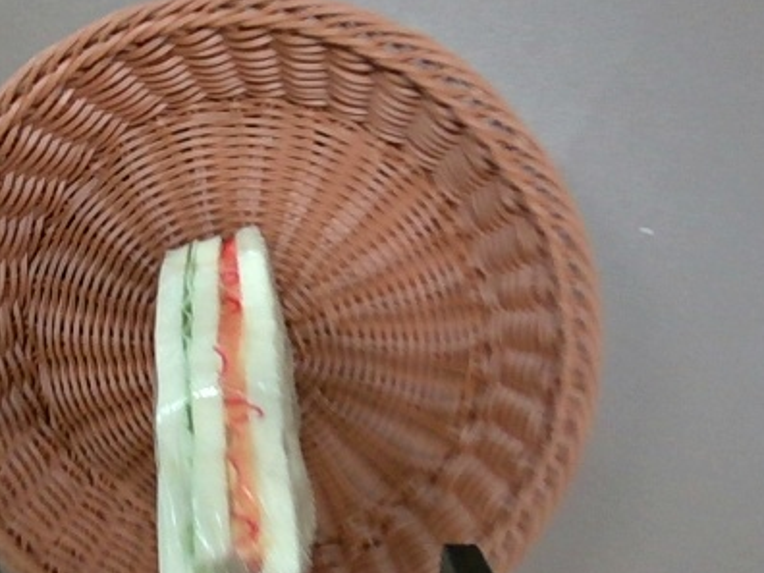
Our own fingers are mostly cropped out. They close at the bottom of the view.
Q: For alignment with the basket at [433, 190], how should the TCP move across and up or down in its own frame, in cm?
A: Right: 8.2 cm, then up: 7.8 cm
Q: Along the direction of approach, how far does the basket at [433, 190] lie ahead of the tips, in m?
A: 0.192 m
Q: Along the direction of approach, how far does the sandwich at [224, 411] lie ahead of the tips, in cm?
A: 11.8 cm
